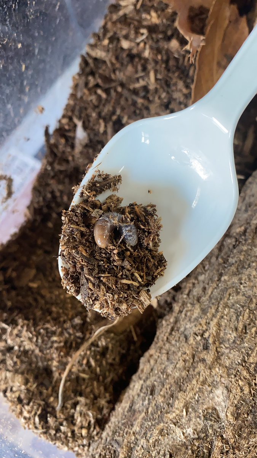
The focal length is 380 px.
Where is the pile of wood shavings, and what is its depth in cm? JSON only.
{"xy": [114, 262], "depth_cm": 10.3}
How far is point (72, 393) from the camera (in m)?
0.13
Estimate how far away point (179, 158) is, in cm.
11.3
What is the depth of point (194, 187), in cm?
11.3
